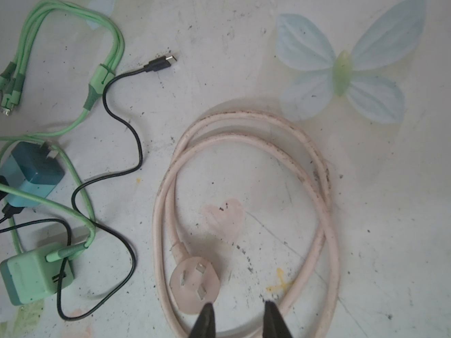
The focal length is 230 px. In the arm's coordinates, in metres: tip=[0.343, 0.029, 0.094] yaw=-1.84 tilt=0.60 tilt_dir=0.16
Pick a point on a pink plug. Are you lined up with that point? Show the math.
Pink plug: pixel (194, 283)
Spot straight below the gripper: (266, 261)
Gap right in the image ≈ -0.046 m
Gap up in the image ≈ -0.011 m
Image right, in the arm's axes = (cos(yaw), sin(yaw)) = (cos(-1.84), sin(-1.84)) = (-0.266, -0.964)
Image up, in the arm's axes = (-sin(yaw), cos(yaw)) = (0.964, -0.266)
Move = gap right × image right + gap up × image up = -0.046 × (-0.266, -0.964) + (-0.011) × (0.964, -0.266) = (0.002, 0.047) m
Goal = tip + move = (0.343, 0.029) + (0.002, 0.047) = (0.345, 0.076) m
Length of the move = √(0.002² + 0.047²) = 0.047 m
Lined up (within 0.02 m)? 0.047 ≥ 0.02, so no
